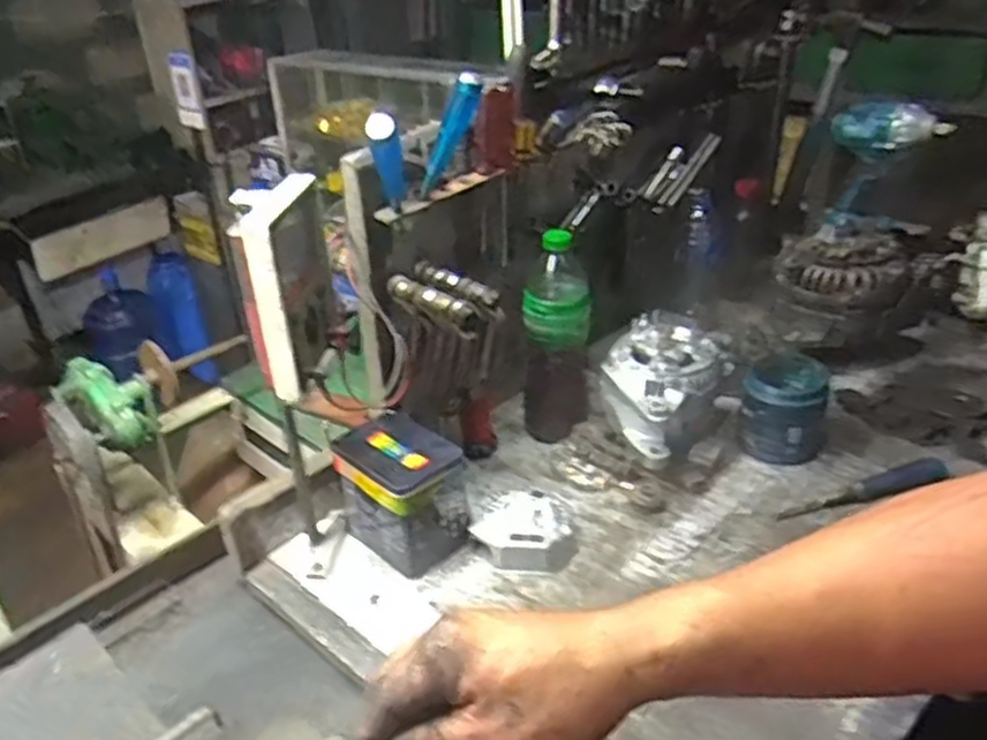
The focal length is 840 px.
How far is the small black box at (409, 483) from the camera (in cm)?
92.7
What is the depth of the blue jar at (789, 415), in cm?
100.7
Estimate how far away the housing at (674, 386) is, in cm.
100.3
